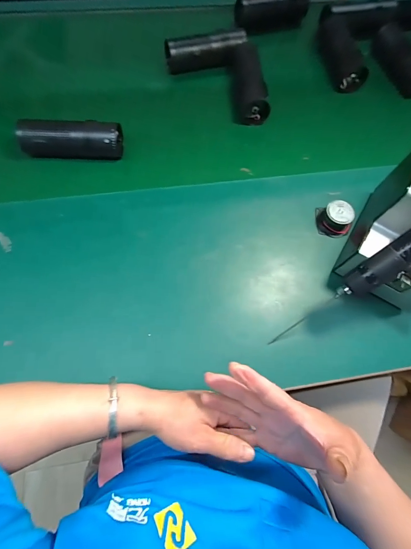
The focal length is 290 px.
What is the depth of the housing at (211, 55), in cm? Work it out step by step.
Endpoints: (165, 54), (247, 41)
Physical span ≈ 17.1 cm
Span in the image = √((247 − 165)² + (54 − 41)²) = 83 px
Depth = focal length × physical span / span in the image = 290 × 17.1 / 83 = 59.7 cm
